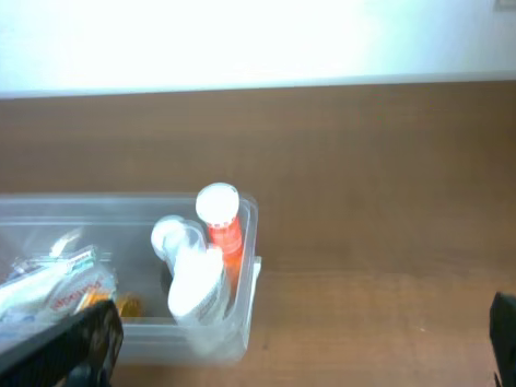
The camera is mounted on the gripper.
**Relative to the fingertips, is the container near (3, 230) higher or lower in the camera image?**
higher

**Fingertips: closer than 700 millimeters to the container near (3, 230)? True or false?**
true

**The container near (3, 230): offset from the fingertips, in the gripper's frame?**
312 millimeters left, then 127 millimeters down, then 253 millimeters forward

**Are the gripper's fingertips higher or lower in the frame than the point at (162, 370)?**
higher

